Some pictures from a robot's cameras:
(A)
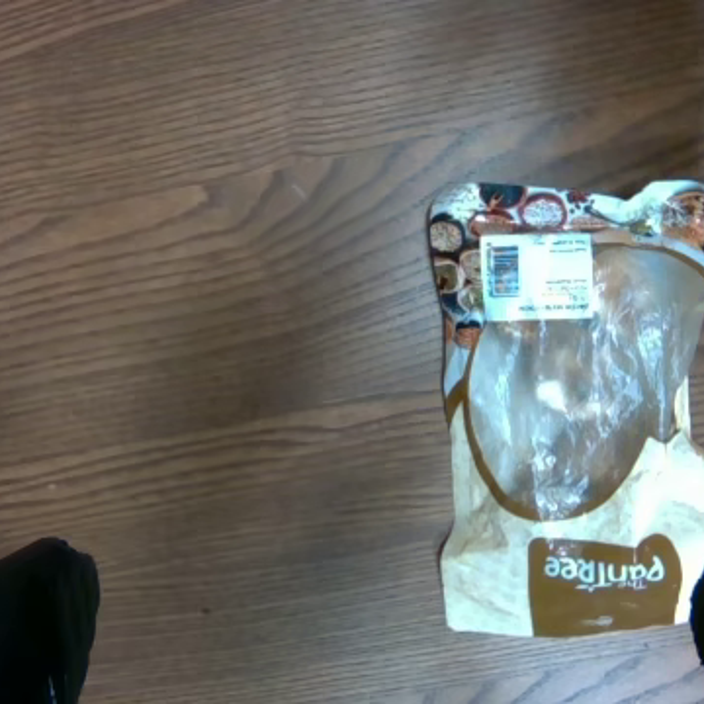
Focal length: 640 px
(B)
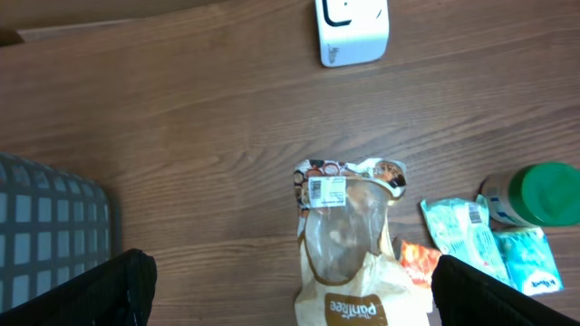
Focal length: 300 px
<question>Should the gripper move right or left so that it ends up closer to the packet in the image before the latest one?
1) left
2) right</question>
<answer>2</answer>
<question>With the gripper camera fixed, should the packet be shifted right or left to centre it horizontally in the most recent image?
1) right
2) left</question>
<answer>2</answer>
